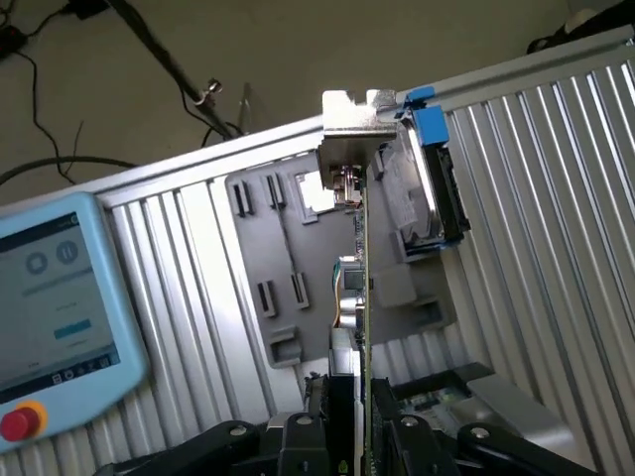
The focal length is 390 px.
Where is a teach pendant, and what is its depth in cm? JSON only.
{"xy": [50, 297], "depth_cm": 40.1}
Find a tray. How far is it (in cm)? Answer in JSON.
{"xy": [258, 257], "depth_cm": 42.4}
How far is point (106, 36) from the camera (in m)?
1.338
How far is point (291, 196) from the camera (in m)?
0.427
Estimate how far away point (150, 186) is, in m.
0.438
